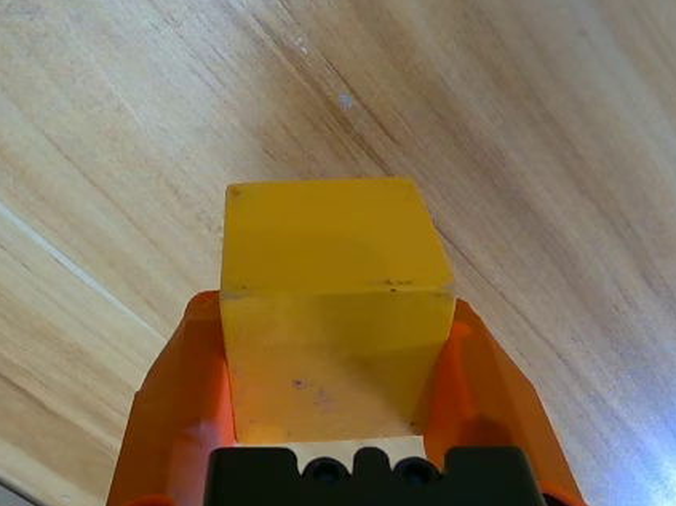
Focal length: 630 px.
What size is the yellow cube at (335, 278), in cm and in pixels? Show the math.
Physical span ≈ 5.5 cm
Endpoints: (331, 181), (343, 438)
Span in the image = sqrt((343 - 331)^2 + (438 - 181)^2) = 257 px
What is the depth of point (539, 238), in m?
0.188
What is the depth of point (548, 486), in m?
0.089
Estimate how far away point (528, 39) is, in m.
0.155
